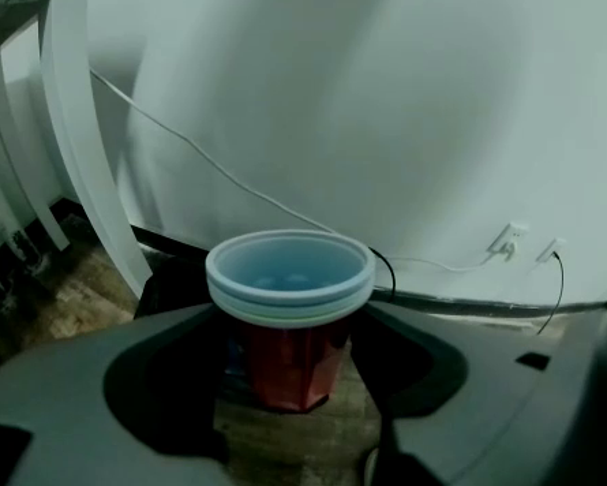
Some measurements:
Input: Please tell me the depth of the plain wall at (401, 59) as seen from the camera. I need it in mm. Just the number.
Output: 210
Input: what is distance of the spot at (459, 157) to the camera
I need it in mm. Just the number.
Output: 307
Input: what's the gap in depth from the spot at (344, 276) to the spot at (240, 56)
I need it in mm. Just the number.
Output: 129
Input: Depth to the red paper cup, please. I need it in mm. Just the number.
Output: 64
